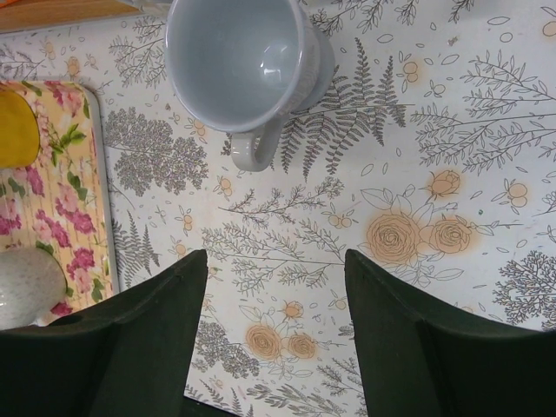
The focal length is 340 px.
- Turn this photo upside down. Is the gripper then to the right or left of the yellow mug?
- Left.
- From the camera's view, to which side is the yellow mug displaced from the gripper, right or left?
- Left.
